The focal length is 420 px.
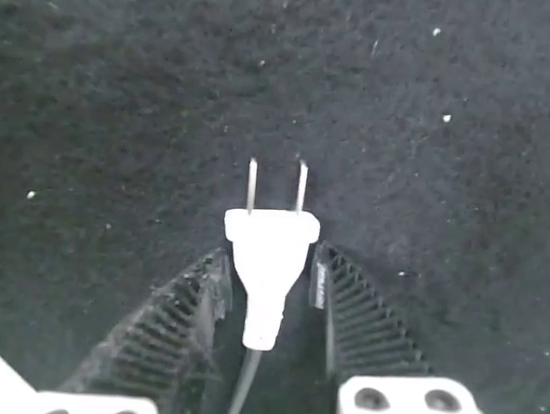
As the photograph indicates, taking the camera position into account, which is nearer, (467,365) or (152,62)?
(152,62)

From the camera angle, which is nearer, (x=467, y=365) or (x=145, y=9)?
(x=145, y=9)

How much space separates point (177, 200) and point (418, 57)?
0.07m

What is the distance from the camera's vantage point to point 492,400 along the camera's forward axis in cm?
13.6

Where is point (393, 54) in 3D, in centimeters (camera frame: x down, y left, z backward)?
(-4.0, -3.1, -11.2)

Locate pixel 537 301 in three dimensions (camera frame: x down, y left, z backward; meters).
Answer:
(0.029, -0.080, -0.131)

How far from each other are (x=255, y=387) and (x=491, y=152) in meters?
0.10

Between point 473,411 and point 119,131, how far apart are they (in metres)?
0.10

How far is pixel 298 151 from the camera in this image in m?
0.11

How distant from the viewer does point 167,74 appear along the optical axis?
0.11 m

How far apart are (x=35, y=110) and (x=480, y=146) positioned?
0.388ft

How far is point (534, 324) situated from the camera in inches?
5.23

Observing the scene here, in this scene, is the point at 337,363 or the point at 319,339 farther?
the point at 319,339

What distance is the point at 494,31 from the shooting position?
11.4 cm

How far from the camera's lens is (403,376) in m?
0.08

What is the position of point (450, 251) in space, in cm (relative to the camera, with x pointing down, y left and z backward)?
(1.3, -5.1, -12.5)

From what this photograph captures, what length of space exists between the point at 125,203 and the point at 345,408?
74 millimetres

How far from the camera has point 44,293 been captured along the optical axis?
11.4cm

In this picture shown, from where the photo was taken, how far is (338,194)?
0.12m

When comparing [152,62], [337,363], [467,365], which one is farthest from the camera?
[467,365]

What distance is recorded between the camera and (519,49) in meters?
0.12

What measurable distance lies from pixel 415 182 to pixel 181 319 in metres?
0.07

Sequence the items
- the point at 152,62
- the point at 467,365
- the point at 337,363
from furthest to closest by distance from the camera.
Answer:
the point at 467,365
the point at 152,62
the point at 337,363
